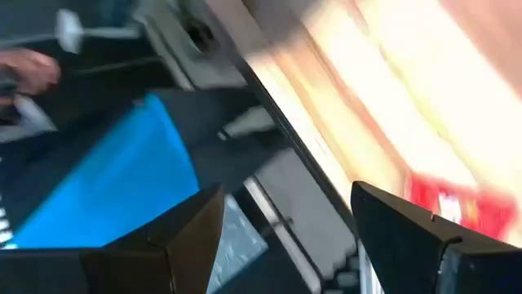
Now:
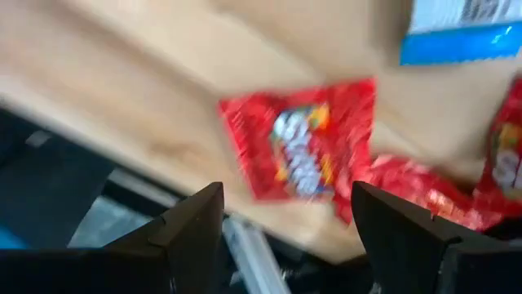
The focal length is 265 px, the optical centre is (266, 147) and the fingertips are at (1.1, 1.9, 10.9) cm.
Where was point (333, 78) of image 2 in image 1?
[484, 190]
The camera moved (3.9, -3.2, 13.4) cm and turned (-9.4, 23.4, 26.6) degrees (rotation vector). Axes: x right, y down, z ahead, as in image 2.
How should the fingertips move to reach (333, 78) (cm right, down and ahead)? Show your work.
Same point in image 1: (484, 190)
Lens distortion: small
Without the rotation = (484, 190) rotated by (9.4, -23.4, -26.6) degrees = (335, 82)
Disparity in y = 82 − 78 = 4 px, too small to triangulate
Depth by eye ≈ 11.1 cm
Right of the camera = (x − centre x) × depth / focal length = (333 − 266) × 11.1 / 265 = 2.8 cm
Down from the camera = (y − centre y) × depth / focal length = (78 − 147) × 11.1 / 265 = -2.9 cm
Offset = (right, down, depth) − fingertips = (2.8, -2.9, 11.1) − (1.1, 1.9, 10.9) = (1.7, -4.8, 0.2) cm
Is that point where the fingertips would close? no
